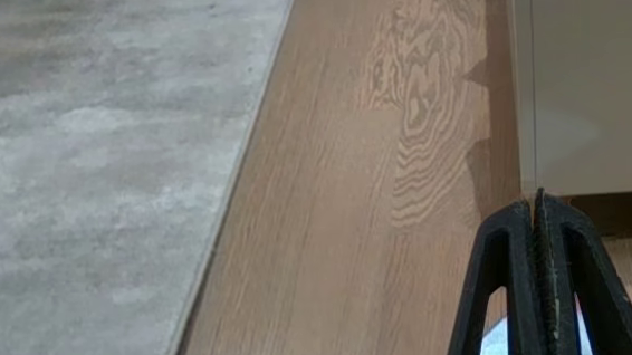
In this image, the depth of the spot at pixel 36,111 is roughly 59.8 inches.
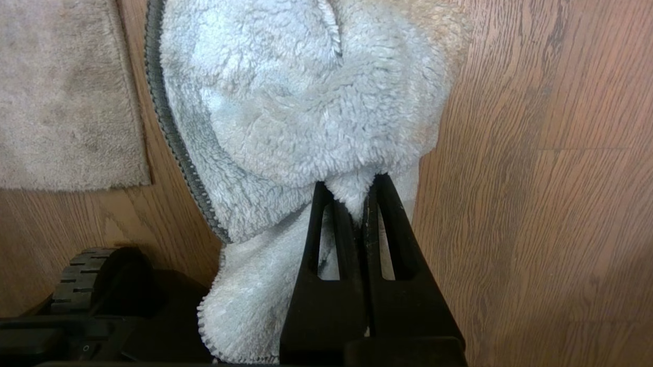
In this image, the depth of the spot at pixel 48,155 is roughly 17.0 inches.
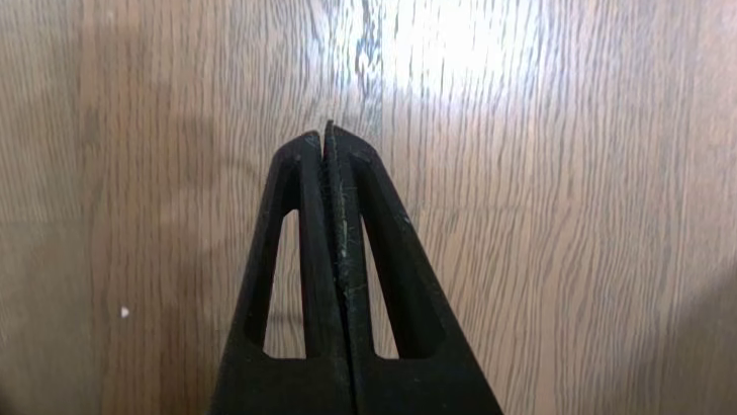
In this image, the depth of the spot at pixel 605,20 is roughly 21.6 inches.
